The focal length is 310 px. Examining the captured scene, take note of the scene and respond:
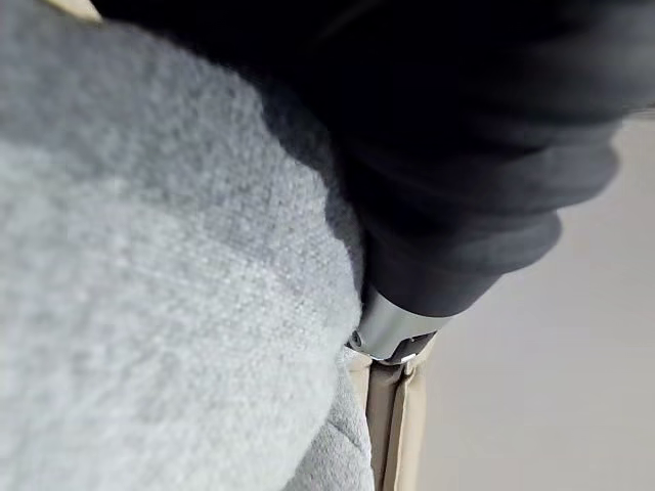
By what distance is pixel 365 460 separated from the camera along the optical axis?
9.3cm

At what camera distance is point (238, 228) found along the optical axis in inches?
2.41

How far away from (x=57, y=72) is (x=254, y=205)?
1.32 inches

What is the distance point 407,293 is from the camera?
70mm

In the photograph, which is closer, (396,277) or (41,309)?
(41,309)

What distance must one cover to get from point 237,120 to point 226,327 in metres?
0.040

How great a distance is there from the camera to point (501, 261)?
63 mm

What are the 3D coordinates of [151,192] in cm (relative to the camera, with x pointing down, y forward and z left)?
(-1.1, 5.3, 3.1)

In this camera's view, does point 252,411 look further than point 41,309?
Yes

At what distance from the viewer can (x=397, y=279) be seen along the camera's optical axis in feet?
0.226

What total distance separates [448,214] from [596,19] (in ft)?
0.111

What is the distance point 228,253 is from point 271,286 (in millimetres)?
12

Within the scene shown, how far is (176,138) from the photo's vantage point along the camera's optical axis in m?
0.054

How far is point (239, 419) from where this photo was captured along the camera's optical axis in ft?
0.208

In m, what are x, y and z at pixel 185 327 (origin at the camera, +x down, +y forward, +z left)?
(0.013, 0.056, 0.027)

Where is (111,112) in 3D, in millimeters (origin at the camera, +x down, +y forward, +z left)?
(-22, 49, 35)

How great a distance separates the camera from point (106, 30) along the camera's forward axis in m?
0.047

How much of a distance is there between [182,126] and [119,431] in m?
0.051

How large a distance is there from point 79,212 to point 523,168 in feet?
0.235

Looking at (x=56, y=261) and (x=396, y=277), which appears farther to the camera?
(x=396, y=277)

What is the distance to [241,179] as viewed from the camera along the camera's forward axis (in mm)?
60
